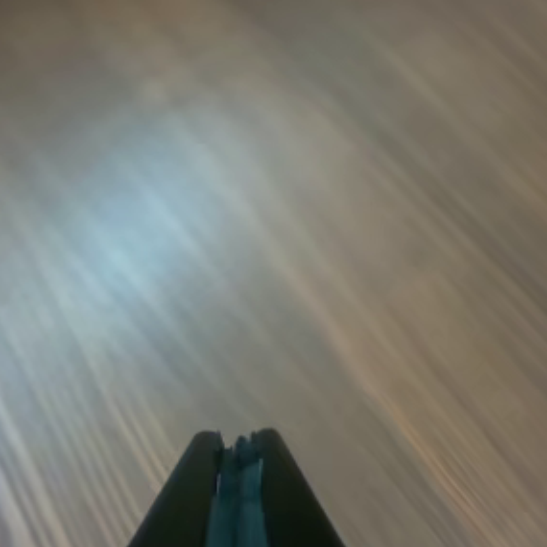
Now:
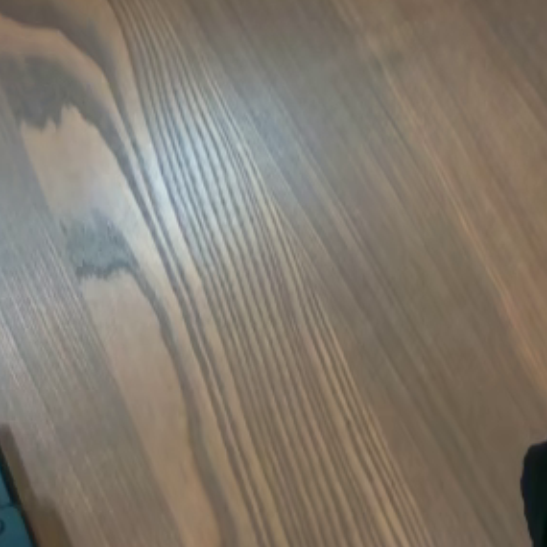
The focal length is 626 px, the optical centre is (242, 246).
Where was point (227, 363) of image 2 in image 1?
[34, 467]
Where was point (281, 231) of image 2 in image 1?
[77, 309]
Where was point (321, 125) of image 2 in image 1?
[108, 187]
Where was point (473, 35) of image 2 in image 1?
[261, 60]
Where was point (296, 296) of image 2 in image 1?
[102, 376]
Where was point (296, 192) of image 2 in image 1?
[89, 264]
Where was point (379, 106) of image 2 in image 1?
[168, 154]
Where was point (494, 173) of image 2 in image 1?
[302, 198]
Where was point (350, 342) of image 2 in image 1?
[167, 415]
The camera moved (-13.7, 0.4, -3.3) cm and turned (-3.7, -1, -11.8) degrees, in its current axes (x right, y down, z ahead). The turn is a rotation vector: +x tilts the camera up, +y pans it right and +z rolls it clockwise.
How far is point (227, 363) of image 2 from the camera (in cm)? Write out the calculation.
Same point in image 1: (34, 467)
Lens distortion: small
With the camera's turn undone = (34, 467) rotated by (3.7, 1, 11.8) degrees = (14, 377)
Shift in x = 14 - 227 = -213 px
Pixels from centre = 14 - 242 = -228 px
Depth = (focal length · move right - pixels from centre · move ahead) / shift = (626 · (-13.7) - (-228) · (-3.3)) / (-213) = (-8576.2 - 752.4) / (-213) = -9328.6 / (-213) = 43.8 cm
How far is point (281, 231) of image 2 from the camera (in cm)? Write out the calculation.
Same point in image 1: (77, 309)
Lens distortion: small
With the camera's turn undone = (77, 309) rotated by (3.7, 1, 11.8) degrees = (84, 235)
Shift in x = 84 - 281 = -197 px
Pixels from centre = 84 - 242 = -158 px
Depth = (focal length · move right - pixels from centre · move ahead) / shift = (626 · (-13.7) - (-158) · (-3.3)) / (-197) = (-8576.2 - 521.4) / (-197) = -9097.6 / (-197) = 46.2 cm
